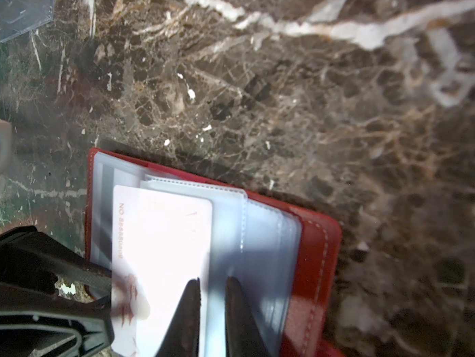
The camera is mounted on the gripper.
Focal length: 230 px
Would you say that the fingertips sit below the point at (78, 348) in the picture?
No.

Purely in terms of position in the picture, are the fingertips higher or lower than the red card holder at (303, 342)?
In the picture, the fingertips appear higher than the red card holder at (303, 342).

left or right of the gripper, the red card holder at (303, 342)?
Right, as far as I can tell.

